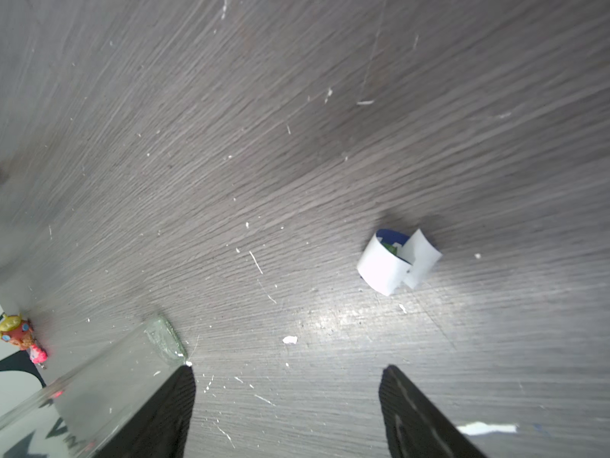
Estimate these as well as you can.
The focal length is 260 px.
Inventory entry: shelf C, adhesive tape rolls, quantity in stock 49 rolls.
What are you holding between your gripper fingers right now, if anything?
Nothing, the gripper is empty.
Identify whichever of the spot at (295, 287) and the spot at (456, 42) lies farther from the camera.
spot at (295, 287)
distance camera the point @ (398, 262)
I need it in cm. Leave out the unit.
11.6
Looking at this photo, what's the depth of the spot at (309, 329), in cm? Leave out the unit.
16.9
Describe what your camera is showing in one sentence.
A small curled white strip with a blue inside lies on a scuffed grey wood-grain surface, with a clear container and some colourful items at the lower left and two dark gripper fingers at the bottom.
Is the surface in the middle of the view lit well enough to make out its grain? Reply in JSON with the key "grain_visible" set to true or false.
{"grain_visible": true}
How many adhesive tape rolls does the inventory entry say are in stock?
The entry lists 49 rolls in stock.
